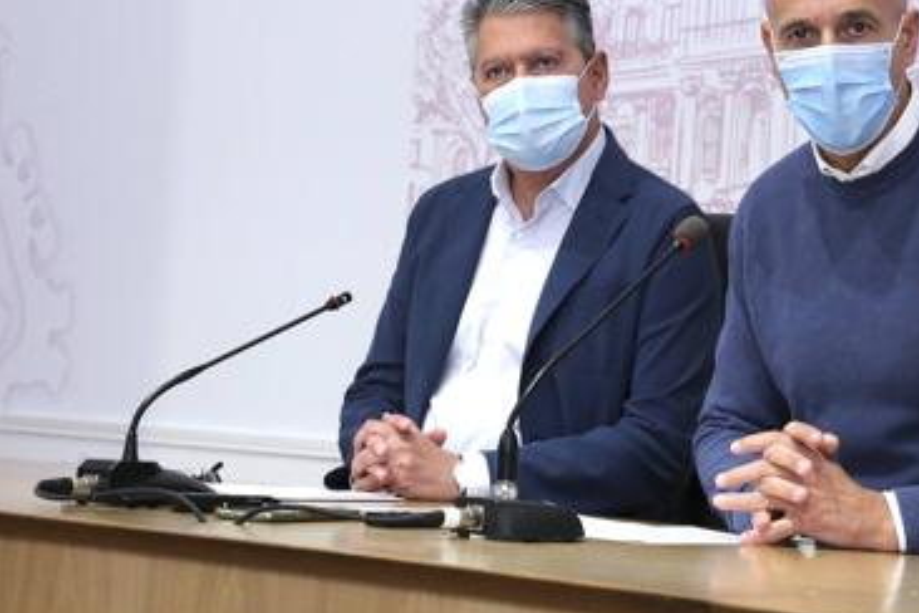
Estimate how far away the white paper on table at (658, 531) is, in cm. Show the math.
Edges: (582, 527), (739, 542)
Real size across the view ≈ 17.0 cm
Size in the image = √((739 - 582)² + (542 - 527)²) = 158 px
Focal length ≈ 1840 px
Depth = focal length · real size / size in the image = 1840 · 17.0 / 158 = 198.0 cm
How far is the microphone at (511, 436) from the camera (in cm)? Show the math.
Edges: (688, 215), (546, 540)
Real size across the view ≈ 34.8 cm
Size in the image = √((688 - 546)² + (540 - 215)²) = 355 px
Depth = focal length · real size / size in the image = 1840 · 34.8 / 355 = 180.4 cm
